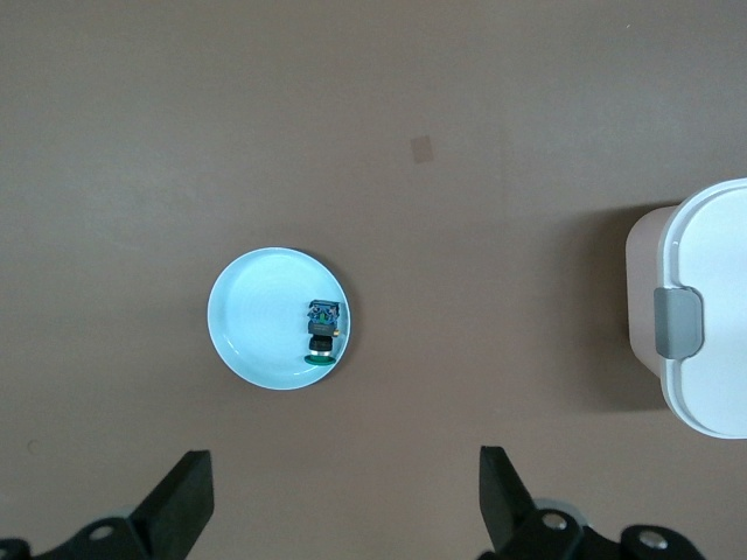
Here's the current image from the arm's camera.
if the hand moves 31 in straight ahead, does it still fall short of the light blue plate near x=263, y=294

No

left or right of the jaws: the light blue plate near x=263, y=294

Left

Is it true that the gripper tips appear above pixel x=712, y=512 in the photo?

Yes

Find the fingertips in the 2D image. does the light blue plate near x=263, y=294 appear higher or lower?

Higher

